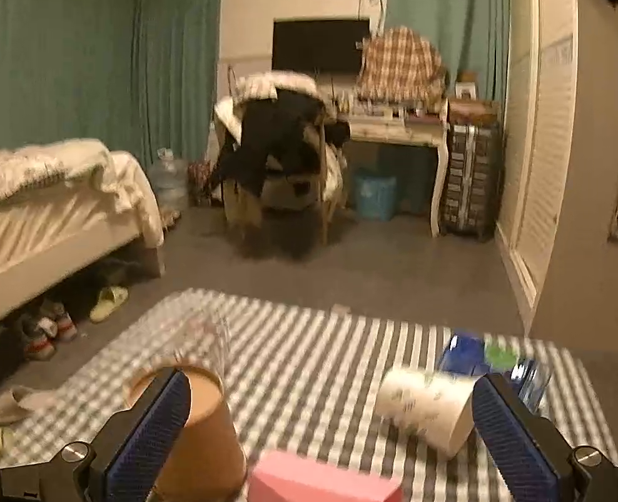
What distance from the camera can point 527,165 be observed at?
1735 mm

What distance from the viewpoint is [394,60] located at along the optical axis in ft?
7.852

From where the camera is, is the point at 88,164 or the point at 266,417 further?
the point at 88,164

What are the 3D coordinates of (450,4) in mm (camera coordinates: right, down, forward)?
(958, -1757, 2190)

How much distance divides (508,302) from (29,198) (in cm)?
199.5

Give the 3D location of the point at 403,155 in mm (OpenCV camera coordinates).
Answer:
(662, -677, 2619)

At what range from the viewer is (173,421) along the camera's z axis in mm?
95

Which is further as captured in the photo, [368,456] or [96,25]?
[96,25]

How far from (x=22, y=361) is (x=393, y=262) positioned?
182.2cm

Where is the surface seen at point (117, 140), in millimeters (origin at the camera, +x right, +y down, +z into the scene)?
(-1807, -1047, 3209)

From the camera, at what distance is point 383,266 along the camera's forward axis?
1.977 m

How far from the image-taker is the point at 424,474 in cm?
27.9

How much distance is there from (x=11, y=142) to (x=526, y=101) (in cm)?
338.4

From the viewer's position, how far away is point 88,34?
2.554m

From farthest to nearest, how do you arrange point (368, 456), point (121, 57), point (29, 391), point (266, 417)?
1. point (121, 57)
2. point (29, 391)
3. point (266, 417)
4. point (368, 456)

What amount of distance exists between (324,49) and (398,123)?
0.908 meters

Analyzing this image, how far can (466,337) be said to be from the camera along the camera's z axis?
0.358 meters

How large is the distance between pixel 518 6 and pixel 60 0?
3367 mm

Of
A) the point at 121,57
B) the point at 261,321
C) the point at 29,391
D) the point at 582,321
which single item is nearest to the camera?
the point at 261,321

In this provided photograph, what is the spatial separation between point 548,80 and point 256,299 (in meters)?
1.678

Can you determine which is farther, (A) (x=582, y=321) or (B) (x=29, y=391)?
(A) (x=582, y=321)

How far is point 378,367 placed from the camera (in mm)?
420

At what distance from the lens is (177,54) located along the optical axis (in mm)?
3095
